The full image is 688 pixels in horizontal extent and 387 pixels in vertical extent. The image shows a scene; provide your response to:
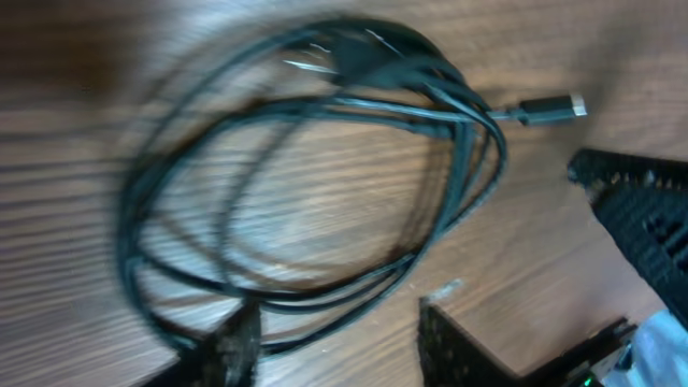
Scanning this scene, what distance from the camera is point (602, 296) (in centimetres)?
41.7

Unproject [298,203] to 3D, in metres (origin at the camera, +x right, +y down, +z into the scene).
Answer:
(-0.021, 0.004, 0.158)

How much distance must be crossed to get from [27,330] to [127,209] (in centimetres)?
6.0

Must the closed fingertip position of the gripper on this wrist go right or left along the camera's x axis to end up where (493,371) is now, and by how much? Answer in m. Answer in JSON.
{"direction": "right", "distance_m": 0.026}

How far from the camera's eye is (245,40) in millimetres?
118

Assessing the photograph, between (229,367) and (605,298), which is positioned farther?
(605,298)

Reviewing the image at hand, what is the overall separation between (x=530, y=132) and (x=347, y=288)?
0.476 ft

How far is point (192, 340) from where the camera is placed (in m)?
0.166

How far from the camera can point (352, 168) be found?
16.3 cm

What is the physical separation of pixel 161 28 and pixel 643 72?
0.297 metres

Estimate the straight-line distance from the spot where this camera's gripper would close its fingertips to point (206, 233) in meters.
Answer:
0.077

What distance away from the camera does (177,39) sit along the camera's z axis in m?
0.109

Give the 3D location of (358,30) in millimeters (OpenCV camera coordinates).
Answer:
(5, -63, 134)

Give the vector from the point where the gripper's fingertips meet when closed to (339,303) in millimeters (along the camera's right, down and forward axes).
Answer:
(-2, 29, 105)

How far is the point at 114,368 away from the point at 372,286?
0.133m

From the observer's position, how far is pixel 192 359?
0.200 ft

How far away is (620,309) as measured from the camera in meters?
0.477

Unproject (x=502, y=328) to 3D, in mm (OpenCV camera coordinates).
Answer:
(148, 126, 325)

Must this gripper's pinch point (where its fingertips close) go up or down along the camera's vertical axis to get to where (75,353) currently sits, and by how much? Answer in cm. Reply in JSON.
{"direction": "down", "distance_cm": 3.1}

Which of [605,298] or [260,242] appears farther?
[605,298]

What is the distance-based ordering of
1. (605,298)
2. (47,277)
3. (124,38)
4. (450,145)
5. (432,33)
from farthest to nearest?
1. (605,298)
2. (450,145)
3. (432,33)
4. (47,277)
5. (124,38)

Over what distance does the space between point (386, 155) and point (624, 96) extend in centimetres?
19.6

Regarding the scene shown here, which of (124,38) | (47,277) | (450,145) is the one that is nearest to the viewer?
(124,38)

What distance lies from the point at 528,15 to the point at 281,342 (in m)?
0.214

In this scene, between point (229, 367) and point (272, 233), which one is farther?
point (272, 233)

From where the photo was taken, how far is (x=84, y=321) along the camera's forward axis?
13.7 centimetres

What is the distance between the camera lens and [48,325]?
0.132 meters
